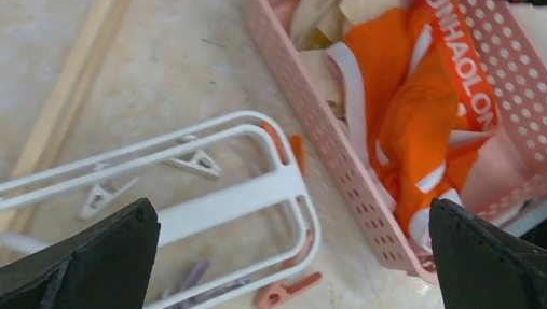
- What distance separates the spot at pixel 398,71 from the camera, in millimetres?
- It's 402 mm away.
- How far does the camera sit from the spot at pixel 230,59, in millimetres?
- Estimated at 437 mm.
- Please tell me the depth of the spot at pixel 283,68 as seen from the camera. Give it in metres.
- Its depth is about 0.403 m.
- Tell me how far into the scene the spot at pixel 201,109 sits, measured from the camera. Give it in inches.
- I'd estimate 16.5 in.
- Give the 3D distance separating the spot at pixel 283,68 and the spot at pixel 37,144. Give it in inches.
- Looks like 8.0 in.
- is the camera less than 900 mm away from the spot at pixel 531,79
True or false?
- True
